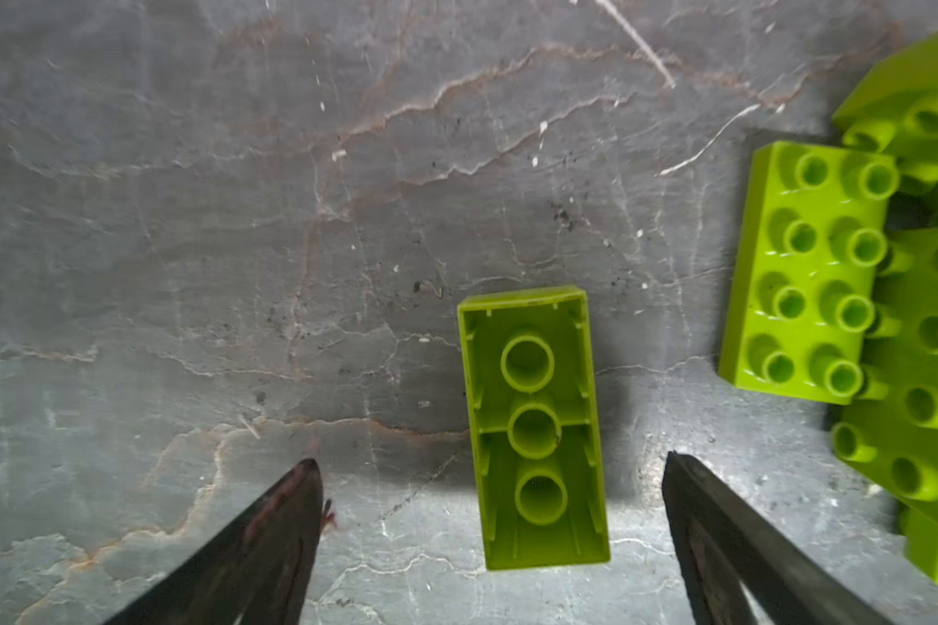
Question: how much sideways and how much vertical for the gripper to target the upturned green brick seen at (533, 430)
[cm] Digits only. Count right and up as positive.
Answer: 1.0, 0.9

Question: What's the along-axis gap between the gripper tips and the upturned green brick seen at (533, 430)? [cm] Digits only.
Answer: 0.9

